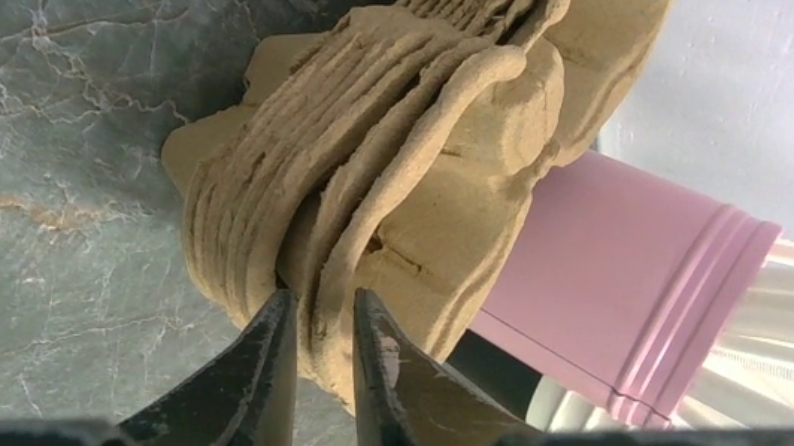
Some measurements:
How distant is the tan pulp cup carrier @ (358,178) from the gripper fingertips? The gap is 0.030 metres.
